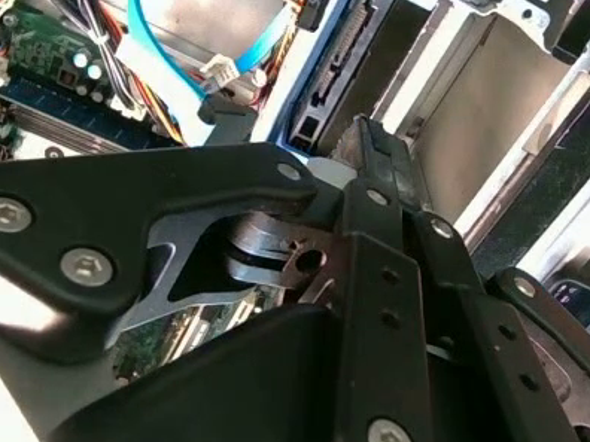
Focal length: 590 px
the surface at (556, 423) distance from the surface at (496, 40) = 26.3cm
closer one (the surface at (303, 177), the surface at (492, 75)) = The surface at (303, 177)
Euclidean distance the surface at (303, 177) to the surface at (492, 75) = 20.5cm
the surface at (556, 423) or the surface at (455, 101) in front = The surface at (556, 423)
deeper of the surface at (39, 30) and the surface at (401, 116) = The surface at (39, 30)
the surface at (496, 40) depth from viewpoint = 29.9cm
